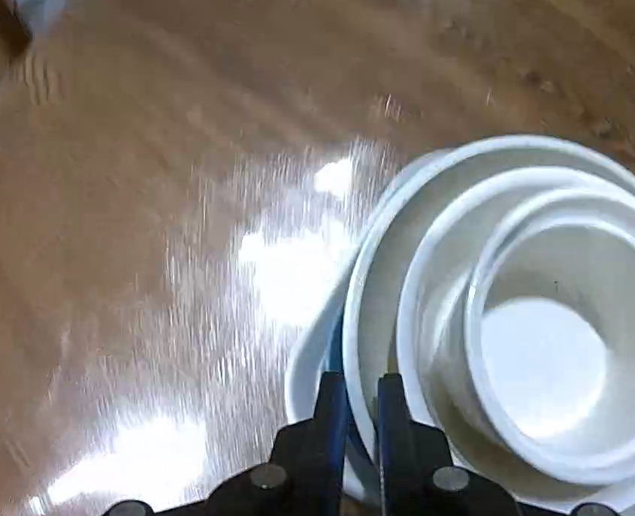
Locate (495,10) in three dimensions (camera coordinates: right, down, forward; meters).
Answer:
(0.113, -0.166, 0.257)

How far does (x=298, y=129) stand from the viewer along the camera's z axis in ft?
0.725

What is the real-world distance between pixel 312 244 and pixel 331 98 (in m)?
0.081

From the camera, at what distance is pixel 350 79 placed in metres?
0.232

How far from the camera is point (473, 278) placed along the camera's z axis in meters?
0.109

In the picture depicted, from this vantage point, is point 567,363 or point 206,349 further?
point 206,349

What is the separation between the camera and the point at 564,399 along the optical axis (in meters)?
0.127

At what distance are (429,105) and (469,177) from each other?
110mm

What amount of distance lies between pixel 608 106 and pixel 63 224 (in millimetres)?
317

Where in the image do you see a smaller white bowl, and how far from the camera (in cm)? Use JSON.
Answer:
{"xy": [561, 351], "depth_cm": 13.4}

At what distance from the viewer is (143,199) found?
0.683 feet

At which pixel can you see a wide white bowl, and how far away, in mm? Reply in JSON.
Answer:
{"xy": [437, 261], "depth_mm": 121}

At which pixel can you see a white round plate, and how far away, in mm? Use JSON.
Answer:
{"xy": [380, 298], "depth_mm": 123}

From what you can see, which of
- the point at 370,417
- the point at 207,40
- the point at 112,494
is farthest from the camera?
the point at 207,40

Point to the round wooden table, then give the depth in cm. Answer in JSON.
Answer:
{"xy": [146, 155], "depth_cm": 21.6}

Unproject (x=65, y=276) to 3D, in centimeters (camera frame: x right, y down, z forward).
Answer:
(-12.0, 0.8, 19.6)

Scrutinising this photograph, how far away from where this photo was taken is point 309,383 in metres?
0.167

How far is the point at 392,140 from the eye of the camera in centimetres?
22.0

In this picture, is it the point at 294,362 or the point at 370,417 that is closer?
the point at 370,417

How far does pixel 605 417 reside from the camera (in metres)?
0.117

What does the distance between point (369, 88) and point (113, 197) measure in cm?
14.1
